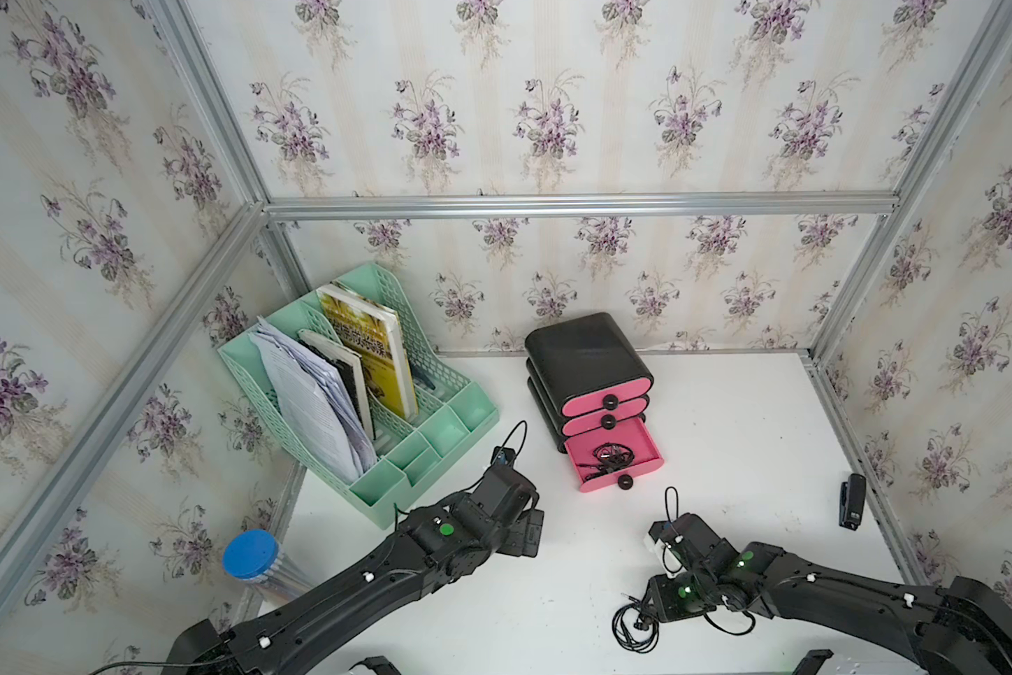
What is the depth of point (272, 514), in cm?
101.4
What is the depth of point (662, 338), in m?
1.250
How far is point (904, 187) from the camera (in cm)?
93.6
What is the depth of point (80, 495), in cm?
57.2
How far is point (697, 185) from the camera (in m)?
0.971
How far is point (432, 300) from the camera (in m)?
1.161
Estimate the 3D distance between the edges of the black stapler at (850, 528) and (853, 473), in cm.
10.5
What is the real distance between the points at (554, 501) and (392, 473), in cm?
31.4
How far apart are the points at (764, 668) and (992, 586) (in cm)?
37.9
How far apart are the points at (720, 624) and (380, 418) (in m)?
0.750
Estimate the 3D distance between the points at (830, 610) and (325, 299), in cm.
92.5
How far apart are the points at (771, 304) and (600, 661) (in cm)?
84.9
